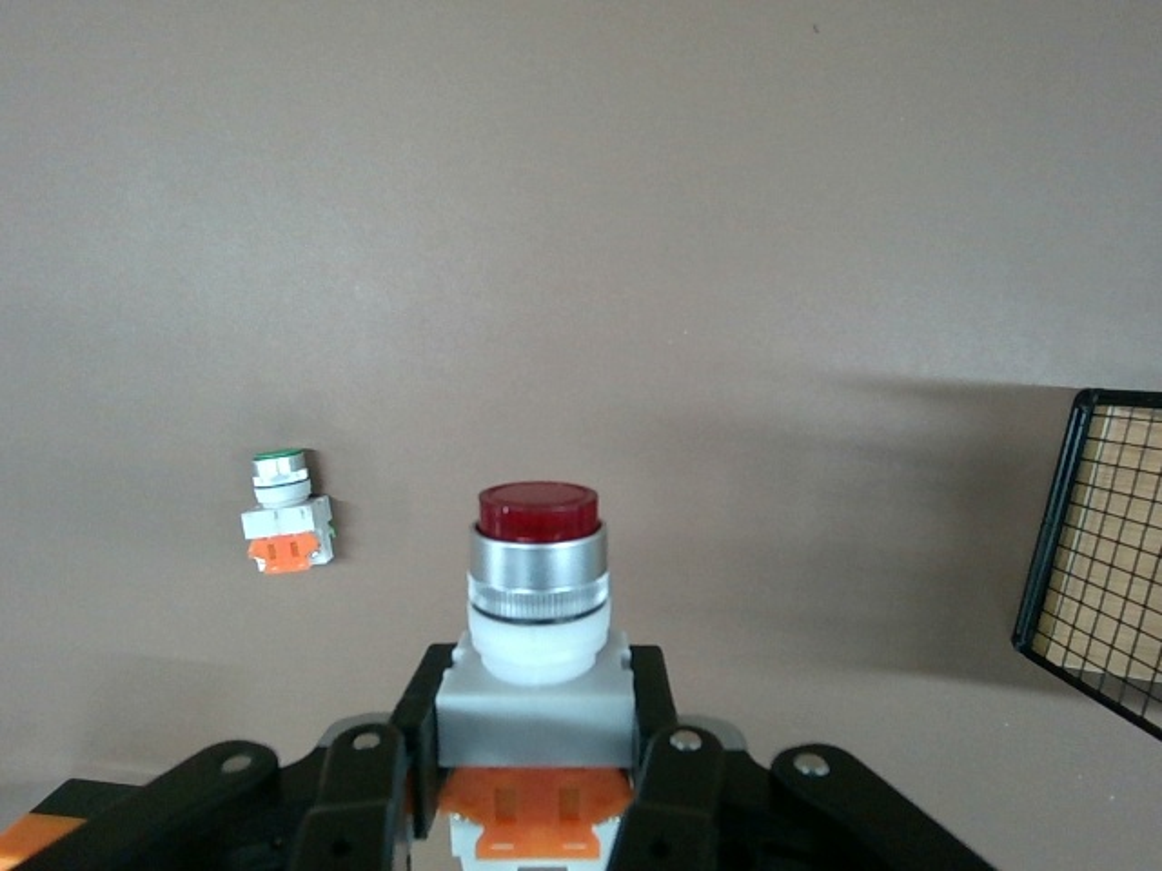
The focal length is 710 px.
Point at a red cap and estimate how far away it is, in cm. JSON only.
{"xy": [527, 512], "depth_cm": 12.9}
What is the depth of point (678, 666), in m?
0.410
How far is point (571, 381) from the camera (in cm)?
38.7
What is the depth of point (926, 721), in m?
0.418
